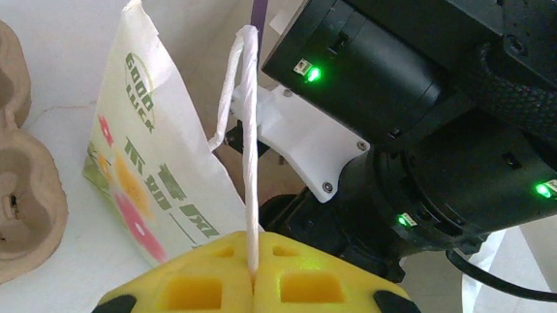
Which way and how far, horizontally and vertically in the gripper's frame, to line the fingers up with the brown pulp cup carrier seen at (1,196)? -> 8 inches left / 5 inches down
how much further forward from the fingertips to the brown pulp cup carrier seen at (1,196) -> 7 inches
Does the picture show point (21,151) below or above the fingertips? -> above
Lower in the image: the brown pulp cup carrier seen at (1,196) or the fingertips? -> the fingertips
